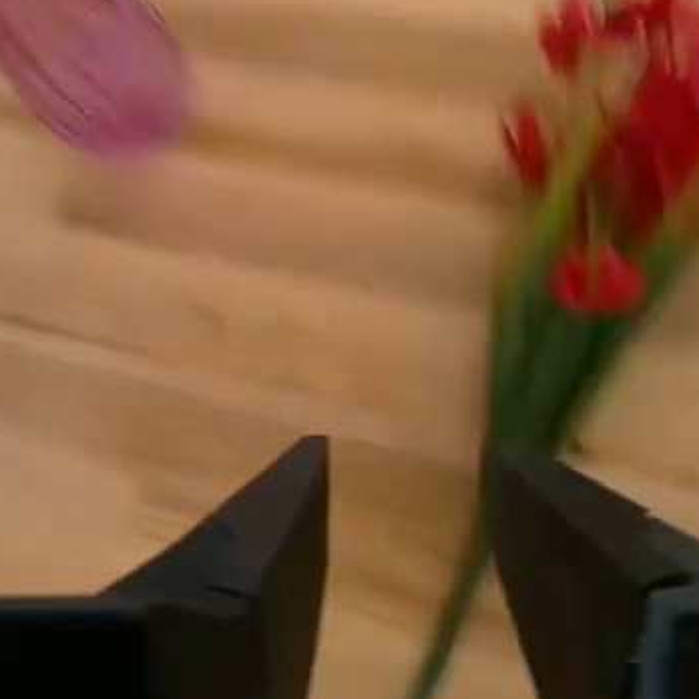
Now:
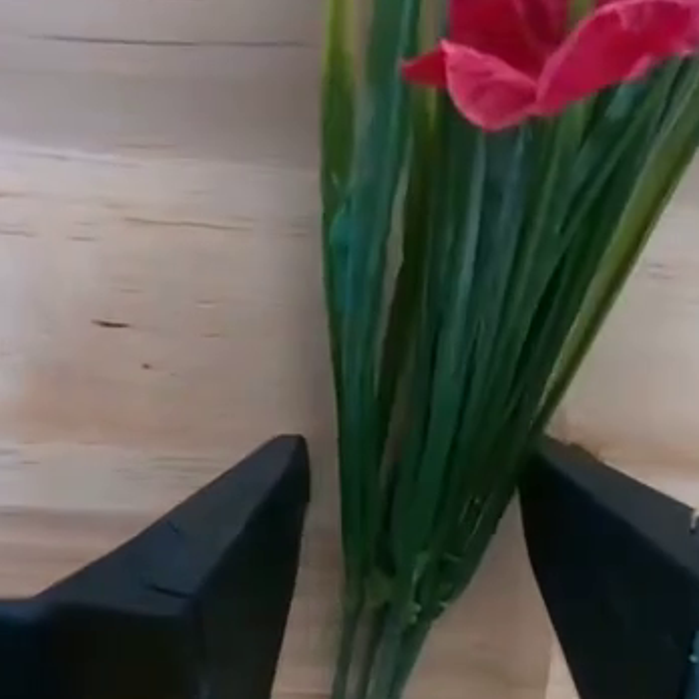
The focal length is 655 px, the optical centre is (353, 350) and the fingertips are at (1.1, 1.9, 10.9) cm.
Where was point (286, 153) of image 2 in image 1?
[474, 309]
